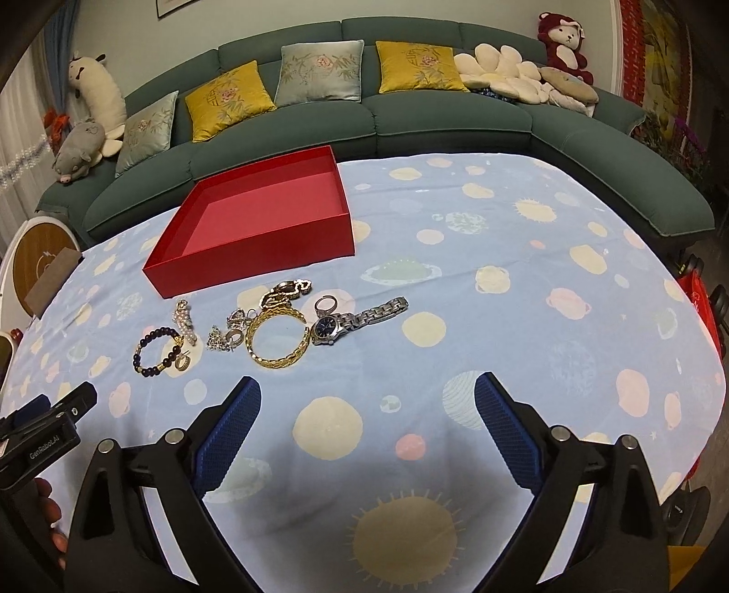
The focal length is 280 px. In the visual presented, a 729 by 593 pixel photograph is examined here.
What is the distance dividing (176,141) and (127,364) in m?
1.43

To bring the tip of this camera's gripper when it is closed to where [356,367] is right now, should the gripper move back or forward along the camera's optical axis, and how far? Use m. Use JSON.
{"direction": "forward", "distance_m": 0.072}

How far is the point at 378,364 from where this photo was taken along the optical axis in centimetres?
20.1

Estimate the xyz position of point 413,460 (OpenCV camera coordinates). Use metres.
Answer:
(0.030, 0.102, 0.151)

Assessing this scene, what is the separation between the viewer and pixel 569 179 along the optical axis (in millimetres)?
392

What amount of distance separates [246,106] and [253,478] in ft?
4.51

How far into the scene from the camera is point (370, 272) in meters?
0.27

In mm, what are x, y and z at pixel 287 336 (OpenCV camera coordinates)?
(-64, 34, 226)

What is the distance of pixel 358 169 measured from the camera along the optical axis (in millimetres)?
436

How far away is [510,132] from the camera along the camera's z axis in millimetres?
875

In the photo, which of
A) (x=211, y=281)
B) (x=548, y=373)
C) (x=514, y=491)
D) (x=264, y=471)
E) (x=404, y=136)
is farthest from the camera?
(x=404, y=136)

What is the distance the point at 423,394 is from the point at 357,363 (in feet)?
0.18

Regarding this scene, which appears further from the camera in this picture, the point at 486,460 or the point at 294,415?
the point at 294,415

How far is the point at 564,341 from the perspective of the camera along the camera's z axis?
0.19 m

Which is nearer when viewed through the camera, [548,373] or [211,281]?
[548,373]

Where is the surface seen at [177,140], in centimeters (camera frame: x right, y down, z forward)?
(-98.4, -81.9, 106.5)

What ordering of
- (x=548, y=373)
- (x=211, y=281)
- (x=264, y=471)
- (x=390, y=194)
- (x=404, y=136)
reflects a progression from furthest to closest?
(x=404, y=136) → (x=390, y=194) → (x=211, y=281) → (x=548, y=373) → (x=264, y=471)

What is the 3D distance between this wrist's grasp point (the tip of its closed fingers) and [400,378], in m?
0.07

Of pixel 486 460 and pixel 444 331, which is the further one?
pixel 444 331

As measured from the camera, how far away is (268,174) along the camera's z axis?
16.56 inches

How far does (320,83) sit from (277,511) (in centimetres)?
140.7

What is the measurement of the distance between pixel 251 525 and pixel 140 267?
0.40 m

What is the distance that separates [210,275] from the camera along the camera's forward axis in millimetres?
265

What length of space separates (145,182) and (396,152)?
101.6 centimetres

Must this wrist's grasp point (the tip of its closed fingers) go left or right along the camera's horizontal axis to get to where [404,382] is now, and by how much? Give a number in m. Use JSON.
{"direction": "right", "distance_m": 0.027}

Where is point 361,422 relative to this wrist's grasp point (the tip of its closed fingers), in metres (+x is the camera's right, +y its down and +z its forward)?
(-0.004, 0.047, 0.043)

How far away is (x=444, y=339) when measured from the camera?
0.21 metres
